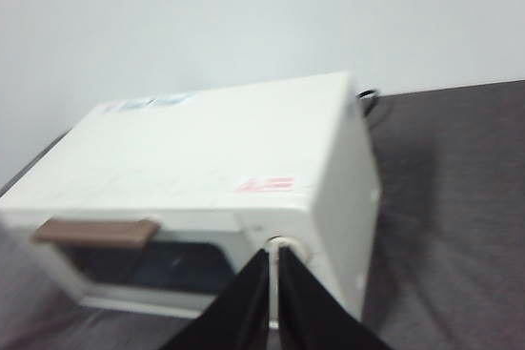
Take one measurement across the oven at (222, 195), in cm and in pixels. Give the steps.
Physical size ≈ 41.7 cm
Endpoints: (3, 194), (378, 196)
Size in the image = √((378 − 3)² + (196 − 194)²) = 375 px
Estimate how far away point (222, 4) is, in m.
0.740
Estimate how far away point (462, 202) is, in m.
0.531
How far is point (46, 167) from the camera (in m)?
0.484
